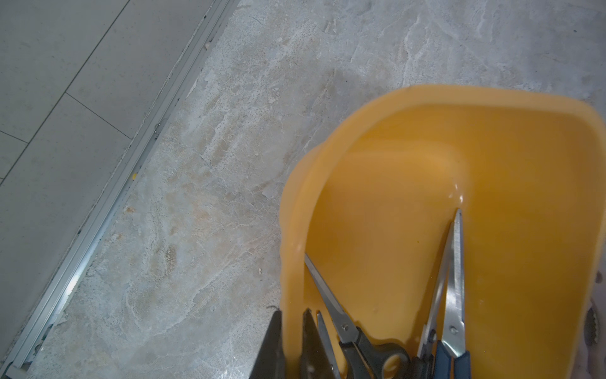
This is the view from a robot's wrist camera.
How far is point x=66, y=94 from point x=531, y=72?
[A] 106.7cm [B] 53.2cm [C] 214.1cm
B
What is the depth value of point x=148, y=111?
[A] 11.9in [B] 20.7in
A
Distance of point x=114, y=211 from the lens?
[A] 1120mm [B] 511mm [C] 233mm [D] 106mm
C
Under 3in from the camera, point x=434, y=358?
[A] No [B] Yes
A
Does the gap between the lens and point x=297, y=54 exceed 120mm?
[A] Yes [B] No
A
